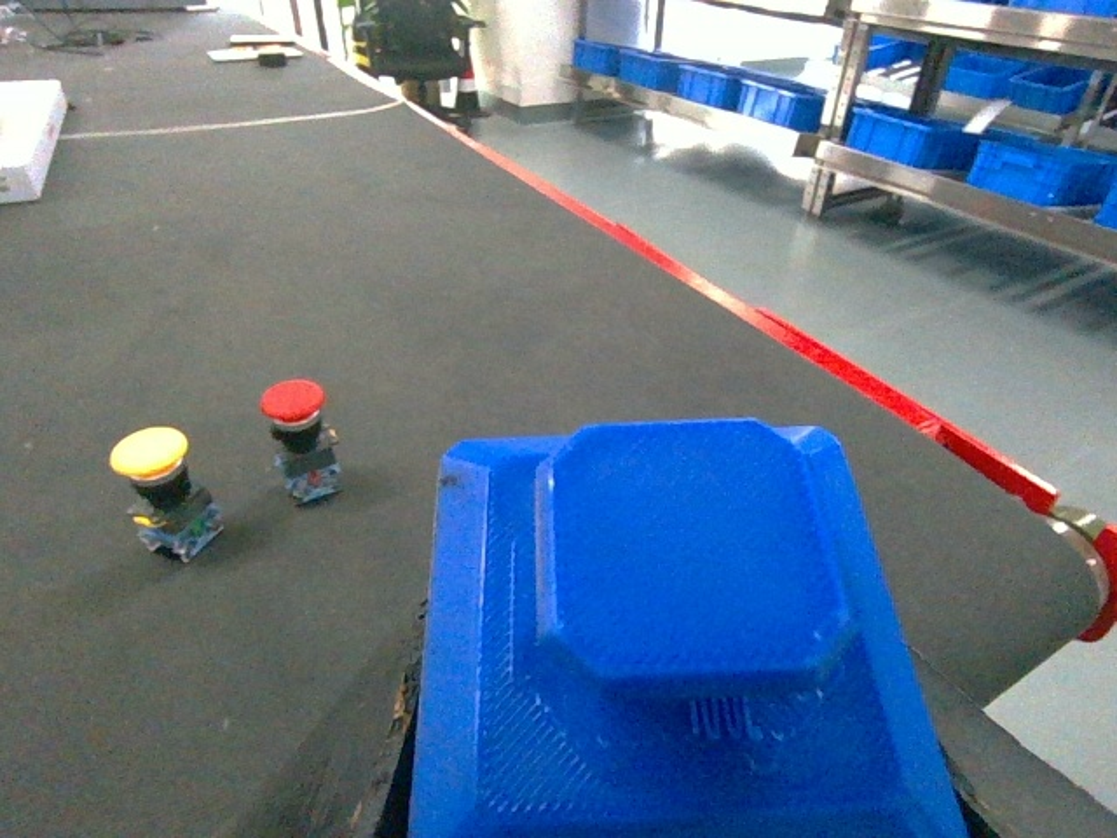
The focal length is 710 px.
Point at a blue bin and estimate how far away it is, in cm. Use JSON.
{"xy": [590, 636], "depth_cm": 6.0}
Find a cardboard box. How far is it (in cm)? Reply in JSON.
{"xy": [44, 112], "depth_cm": 111.9}
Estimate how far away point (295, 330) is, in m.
0.677
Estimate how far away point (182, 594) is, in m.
0.414
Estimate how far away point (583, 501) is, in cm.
6.7
